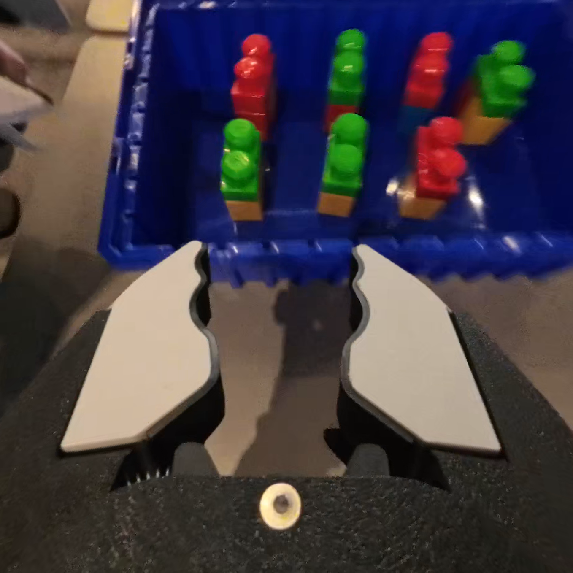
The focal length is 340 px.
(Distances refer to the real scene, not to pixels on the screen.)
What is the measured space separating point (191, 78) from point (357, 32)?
186mm

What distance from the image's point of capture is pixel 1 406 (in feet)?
0.96

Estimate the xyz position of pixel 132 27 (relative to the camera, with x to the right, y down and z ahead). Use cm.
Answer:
(-13.6, -22.9, 28.6)

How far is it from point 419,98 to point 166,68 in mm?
253

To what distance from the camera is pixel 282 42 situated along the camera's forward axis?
13.35 inches

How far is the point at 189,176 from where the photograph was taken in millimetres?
357

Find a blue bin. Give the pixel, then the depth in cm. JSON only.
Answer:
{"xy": [490, 249], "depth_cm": 23.4}

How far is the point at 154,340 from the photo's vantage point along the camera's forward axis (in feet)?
0.27

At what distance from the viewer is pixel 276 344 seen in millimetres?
313

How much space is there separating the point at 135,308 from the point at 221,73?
0.37 meters

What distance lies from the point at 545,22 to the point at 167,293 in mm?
462

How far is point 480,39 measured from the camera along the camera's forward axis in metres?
0.35

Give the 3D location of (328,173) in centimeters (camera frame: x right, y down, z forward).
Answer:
(3.6, -10.0, 29.3)

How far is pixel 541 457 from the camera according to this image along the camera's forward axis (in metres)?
0.06

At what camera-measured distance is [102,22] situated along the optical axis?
0.41 metres
